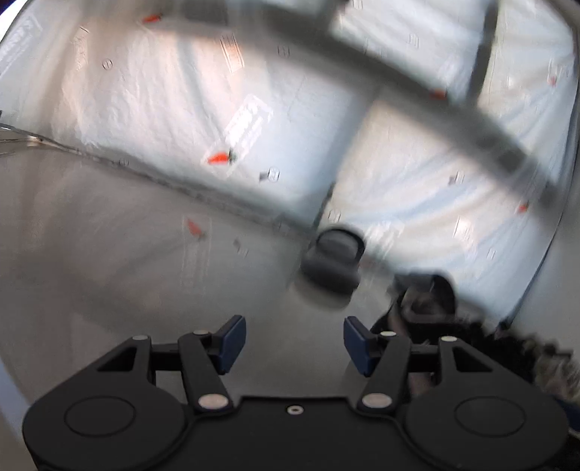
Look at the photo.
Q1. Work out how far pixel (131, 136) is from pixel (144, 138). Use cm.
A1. 4 centimeters

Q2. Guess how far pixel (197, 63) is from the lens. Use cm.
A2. 60 centimeters

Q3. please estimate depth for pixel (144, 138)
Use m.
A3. 0.64 meters

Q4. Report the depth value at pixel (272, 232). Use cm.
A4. 61 centimeters

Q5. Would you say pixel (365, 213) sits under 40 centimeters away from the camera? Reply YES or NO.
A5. NO

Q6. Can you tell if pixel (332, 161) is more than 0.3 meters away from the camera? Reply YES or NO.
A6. YES

